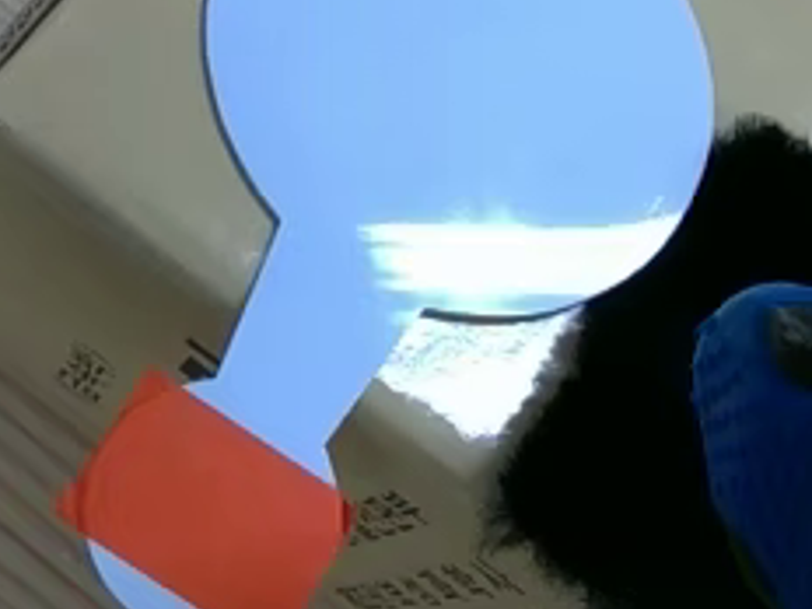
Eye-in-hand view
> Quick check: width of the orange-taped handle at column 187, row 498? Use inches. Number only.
0.8
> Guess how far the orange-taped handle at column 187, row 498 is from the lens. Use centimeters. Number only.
15.8
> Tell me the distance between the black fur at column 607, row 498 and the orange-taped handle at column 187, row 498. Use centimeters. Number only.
5.2
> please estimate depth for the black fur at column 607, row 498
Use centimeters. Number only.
16.9
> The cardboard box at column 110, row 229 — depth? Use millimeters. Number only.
166
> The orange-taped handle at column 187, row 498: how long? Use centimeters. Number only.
3.0
